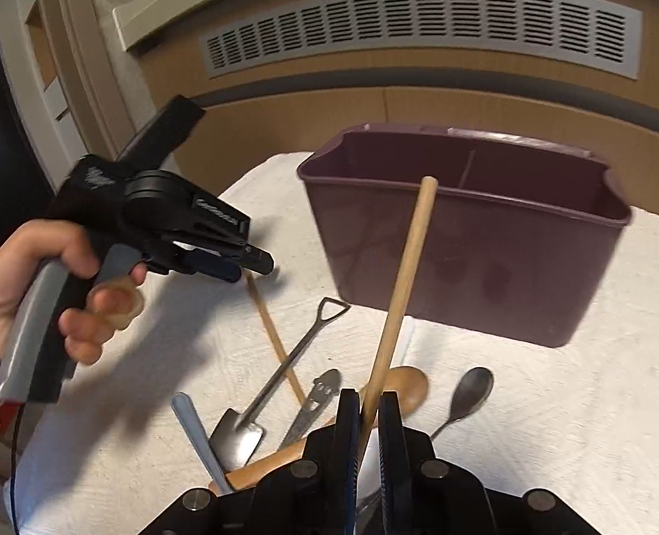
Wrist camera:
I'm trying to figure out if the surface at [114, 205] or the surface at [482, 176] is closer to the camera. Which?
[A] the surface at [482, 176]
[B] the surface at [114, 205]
[B]
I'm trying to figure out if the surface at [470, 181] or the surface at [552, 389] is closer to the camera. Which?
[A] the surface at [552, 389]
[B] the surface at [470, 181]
[A]
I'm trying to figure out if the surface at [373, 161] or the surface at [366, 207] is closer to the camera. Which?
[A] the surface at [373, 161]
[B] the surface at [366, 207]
[B]
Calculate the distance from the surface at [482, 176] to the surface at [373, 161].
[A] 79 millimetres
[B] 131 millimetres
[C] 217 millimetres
[A]
